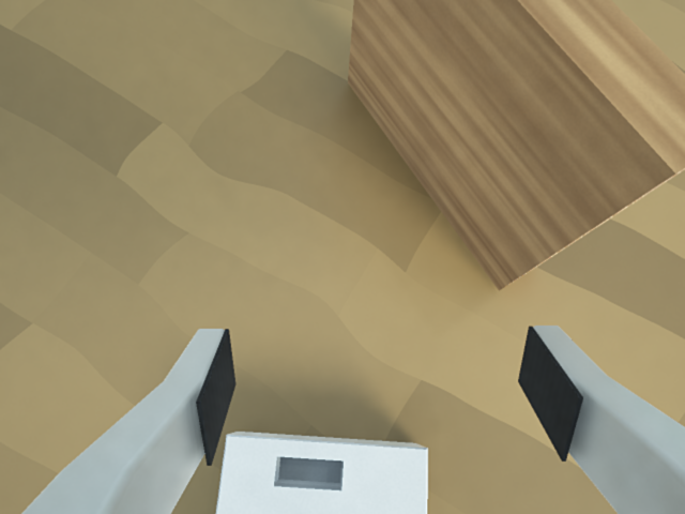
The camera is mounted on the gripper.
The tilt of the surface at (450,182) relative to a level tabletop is 90 degrees.
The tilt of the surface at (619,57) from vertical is 90 degrees.
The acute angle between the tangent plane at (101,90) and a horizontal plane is 0 degrees.
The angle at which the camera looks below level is 72 degrees.
